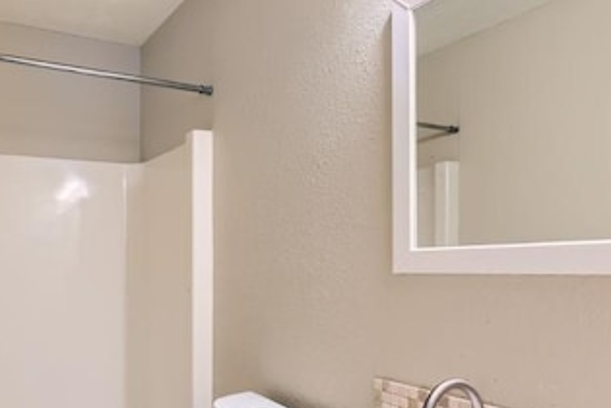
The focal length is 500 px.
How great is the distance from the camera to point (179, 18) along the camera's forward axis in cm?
237

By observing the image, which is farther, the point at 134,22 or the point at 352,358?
the point at 134,22

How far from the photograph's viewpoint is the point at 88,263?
2407mm

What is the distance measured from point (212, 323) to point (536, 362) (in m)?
1.20

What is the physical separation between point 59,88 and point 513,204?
223cm

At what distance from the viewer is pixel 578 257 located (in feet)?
3.31

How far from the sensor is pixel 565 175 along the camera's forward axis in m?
1.10

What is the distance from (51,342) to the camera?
7.34 ft

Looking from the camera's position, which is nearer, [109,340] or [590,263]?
[590,263]

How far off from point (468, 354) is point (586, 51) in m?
0.60

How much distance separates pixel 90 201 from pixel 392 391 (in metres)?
1.83

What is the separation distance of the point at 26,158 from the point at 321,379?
178 cm

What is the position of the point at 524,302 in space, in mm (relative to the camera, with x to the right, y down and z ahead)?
(401, 199, 1087)

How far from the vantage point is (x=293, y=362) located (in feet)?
5.12

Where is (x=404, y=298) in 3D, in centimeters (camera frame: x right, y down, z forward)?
(22, 23, 129)

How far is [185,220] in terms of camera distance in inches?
80.4

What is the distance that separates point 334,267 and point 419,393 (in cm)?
41

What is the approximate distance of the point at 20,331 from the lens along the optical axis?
215 centimetres

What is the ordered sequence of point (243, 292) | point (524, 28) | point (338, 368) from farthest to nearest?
1. point (243, 292)
2. point (338, 368)
3. point (524, 28)

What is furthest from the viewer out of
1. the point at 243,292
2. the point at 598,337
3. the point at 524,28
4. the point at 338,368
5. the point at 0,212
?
the point at 0,212

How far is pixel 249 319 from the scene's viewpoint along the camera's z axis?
1769 mm

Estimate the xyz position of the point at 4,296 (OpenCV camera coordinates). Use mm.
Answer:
(-1441, 433, 2135)

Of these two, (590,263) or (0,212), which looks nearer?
(590,263)
